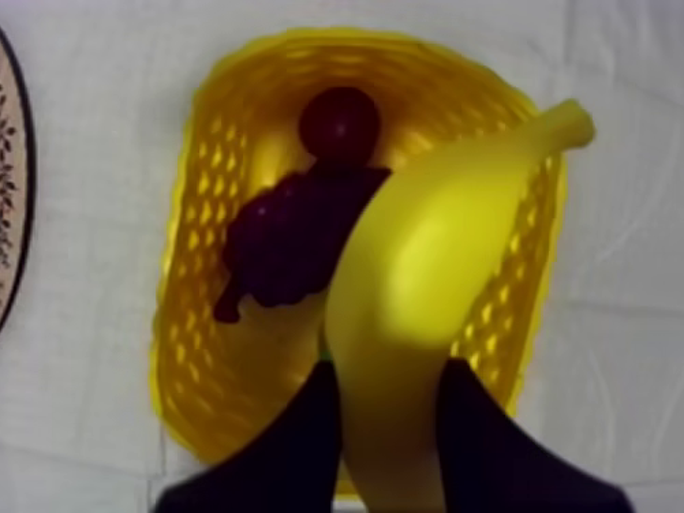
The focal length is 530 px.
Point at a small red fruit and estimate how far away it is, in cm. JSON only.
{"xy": [337, 122], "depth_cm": 27.4}
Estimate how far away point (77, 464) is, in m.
0.299
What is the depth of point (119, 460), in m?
0.306
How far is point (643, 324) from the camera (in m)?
0.387
